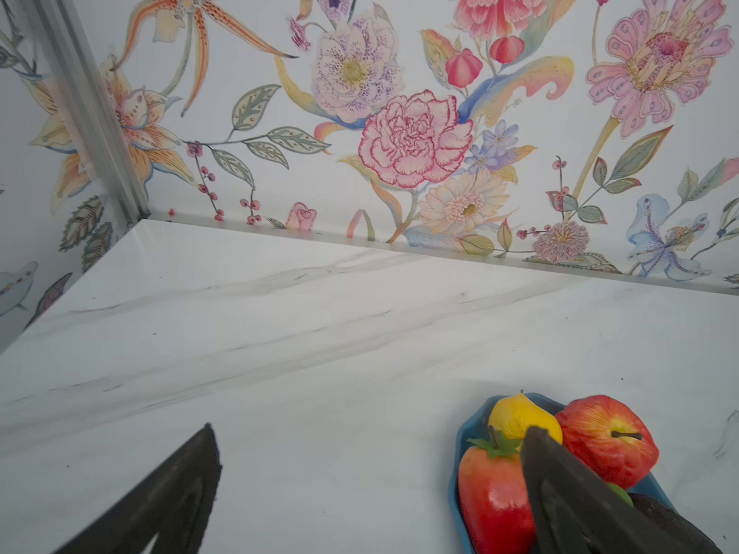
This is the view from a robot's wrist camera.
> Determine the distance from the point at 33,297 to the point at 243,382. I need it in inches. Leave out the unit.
12.2
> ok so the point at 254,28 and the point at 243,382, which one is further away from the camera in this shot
point at 254,28
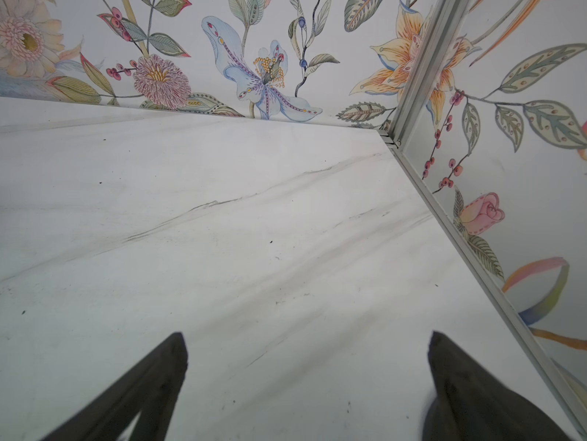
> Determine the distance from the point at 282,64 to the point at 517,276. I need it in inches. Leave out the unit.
18.3
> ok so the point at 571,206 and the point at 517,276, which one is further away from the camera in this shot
point at 517,276
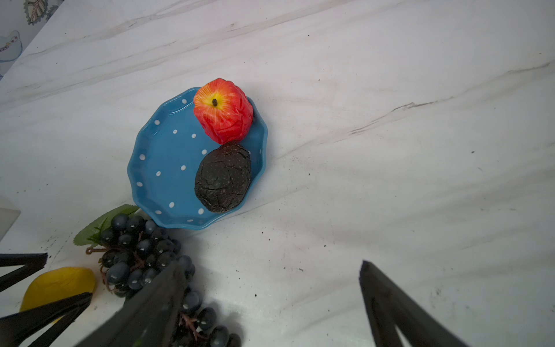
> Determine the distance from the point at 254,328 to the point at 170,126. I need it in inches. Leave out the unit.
10.7
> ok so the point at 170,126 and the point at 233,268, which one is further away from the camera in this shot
point at 170,126
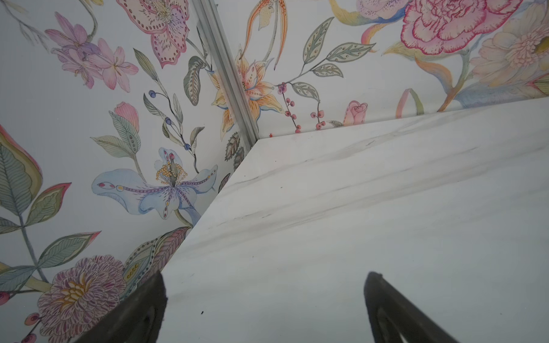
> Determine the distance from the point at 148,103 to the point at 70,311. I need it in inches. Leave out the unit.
11.0
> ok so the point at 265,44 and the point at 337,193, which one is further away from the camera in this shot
point at 265,44
